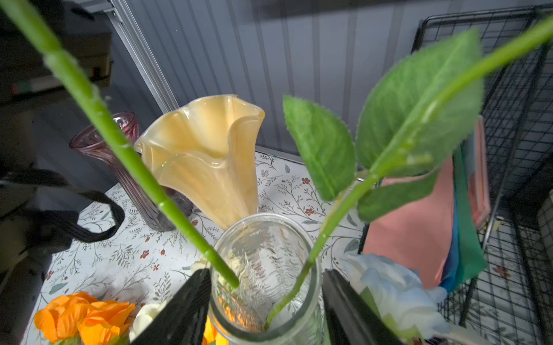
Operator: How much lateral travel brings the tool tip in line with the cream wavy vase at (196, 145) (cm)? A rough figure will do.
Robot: 10 centimeters left
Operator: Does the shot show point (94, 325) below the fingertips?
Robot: yes
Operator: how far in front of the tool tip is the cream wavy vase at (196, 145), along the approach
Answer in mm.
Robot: 194 millimeters
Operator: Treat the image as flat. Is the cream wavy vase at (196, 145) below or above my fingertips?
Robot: above
